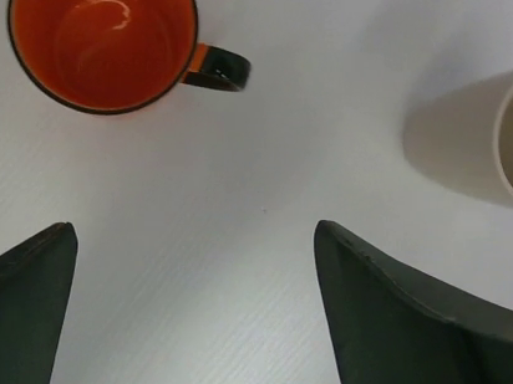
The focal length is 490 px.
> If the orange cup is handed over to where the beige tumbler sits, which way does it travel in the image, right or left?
Right
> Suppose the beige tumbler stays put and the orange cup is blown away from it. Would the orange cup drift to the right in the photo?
No
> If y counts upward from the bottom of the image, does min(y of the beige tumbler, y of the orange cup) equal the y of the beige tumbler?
Yes
